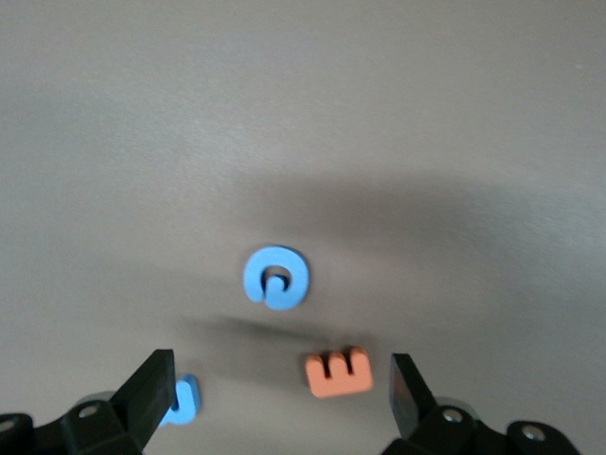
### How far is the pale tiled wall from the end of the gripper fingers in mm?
no pale tiled wall in view

### Can you see the round blue letter? Yes or no?
yes

### Point to the orange letter.
(x=339, y=371)

